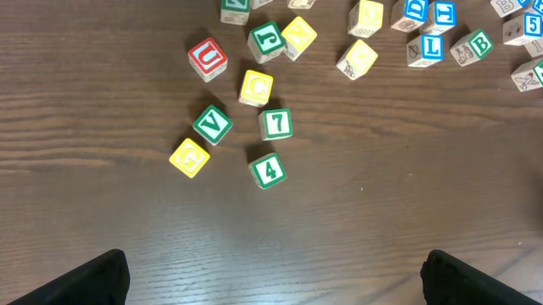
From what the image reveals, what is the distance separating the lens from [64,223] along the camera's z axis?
12.23 inches

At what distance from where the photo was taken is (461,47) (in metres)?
0.392

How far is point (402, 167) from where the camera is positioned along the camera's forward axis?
0.390 meters

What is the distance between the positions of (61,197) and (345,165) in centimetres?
31.4

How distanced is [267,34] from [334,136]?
141mm

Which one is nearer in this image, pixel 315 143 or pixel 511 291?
pixel 511 291

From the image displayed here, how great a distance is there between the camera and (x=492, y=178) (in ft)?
1.368

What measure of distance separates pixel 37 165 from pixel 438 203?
18.47 inches

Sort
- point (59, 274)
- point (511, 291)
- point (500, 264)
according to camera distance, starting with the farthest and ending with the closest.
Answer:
point (500, 264)
point (59, 274)
point (511, 291)

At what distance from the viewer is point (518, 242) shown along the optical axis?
42.2 centimetres

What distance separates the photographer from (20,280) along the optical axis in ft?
0.987

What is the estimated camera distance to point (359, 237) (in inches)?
14.73

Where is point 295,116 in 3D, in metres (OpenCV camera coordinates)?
(0.029, -0.043, 0.364)

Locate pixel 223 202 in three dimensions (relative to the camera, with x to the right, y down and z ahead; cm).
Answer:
(-5.4, 5.7, 34.3)

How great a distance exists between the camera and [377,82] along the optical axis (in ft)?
1.271

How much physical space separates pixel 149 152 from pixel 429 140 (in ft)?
1.137

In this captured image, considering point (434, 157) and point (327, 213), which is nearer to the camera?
point (327, 213)

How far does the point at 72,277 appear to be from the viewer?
74mm

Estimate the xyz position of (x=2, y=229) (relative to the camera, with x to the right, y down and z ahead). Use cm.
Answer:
(-26.7, 7.6, 30.0)

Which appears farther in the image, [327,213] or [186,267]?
[327,213]

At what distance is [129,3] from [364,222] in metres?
0.369

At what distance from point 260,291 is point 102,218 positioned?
19.0cm

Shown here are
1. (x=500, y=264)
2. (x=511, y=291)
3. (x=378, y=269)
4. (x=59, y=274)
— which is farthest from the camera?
(x=500, y=264)
